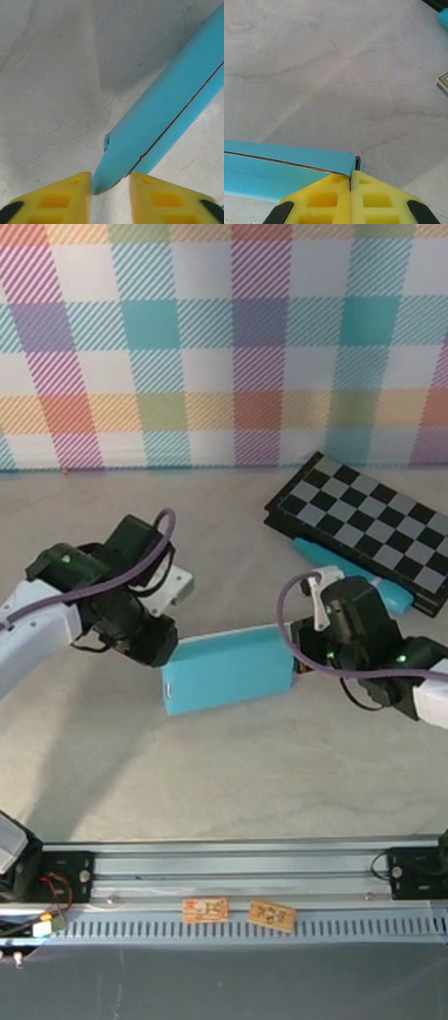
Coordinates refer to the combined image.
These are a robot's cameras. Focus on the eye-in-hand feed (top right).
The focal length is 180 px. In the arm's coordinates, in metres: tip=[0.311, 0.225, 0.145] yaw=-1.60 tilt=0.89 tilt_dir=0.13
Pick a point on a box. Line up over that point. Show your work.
Box: at (269, 172)
Where the gripper would land: (372, 188)
Offset right in the image ≈ -0.041 m
Offset up in the image ≈ 0.005 m
Image right, in the arm's axes = (cos(yaw), sin(yaw)) = (cos(-1.60), sin(-1.60)) = (-0.029, -1.000)
Image up, in the arm's axes = (-sin(yaw), cos(yaw)) = (1.000, -0.029)
Move = offset right × image right + offset up × image up = -0.041 × (-0.029, -1.000) + 0.005 × (1.000, -0.029) = (0.006, 0.041) m
Target = tip + move = (0.311, 0.225) + (0.006, 0.041) = (0.317, 0.266) m
Distance to move = √(0.006² + 0.041²) = 0.041 m
Lined up before the move (within 0.02 m)? 0.041 ≥ 0.02, so no
